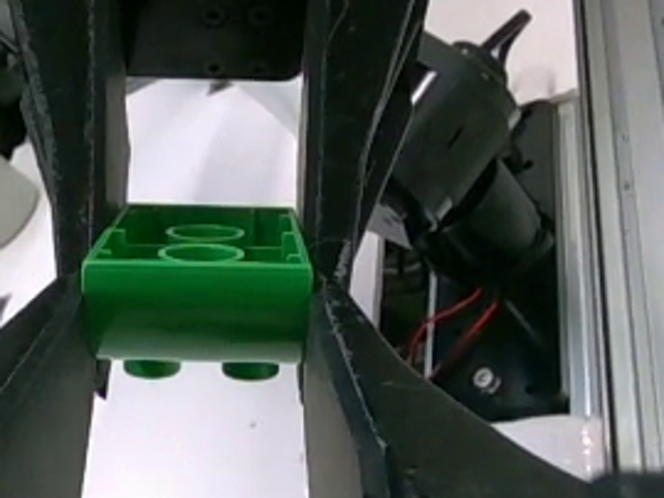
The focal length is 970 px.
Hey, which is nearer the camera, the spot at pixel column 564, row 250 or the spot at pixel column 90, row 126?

the spot at pixel column 90, row 126

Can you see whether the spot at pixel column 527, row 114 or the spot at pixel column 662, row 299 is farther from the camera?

the spot at pixel column 527, row 114

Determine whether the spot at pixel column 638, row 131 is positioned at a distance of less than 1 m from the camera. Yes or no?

yes

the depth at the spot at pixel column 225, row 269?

approx. 0.134 m

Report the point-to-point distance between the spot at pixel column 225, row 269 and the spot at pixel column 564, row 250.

approx. 0.407 m

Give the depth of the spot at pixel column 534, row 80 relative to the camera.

approx. 0.600 m

